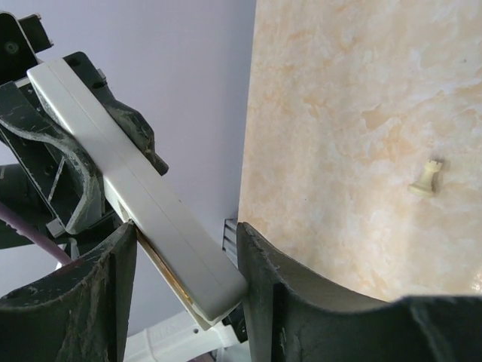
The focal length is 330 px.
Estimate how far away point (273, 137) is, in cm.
61.3
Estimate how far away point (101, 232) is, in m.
0.294
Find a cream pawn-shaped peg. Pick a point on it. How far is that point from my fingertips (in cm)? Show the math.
Where the fingertips would meet: pixel (188, 228), depth ≈ 14.9 cm
Cream pawn-shaped peg: pixel (421, 188), depth ≈ 33.7 cm
Forward = object depth - fingertip depth = 33.7 - 14.9 = 18.8 cm
Right of the fingertips ≈ 23.9 cm
Down from the fingertips ≈ -1.5 cm
Total distance = sqrt(forward^2 + right^2 + down^2) = sqrt(18.8^2 + 23.9^2 + (-1.5)^2) = 30.4 cm
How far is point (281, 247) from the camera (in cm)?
59.0
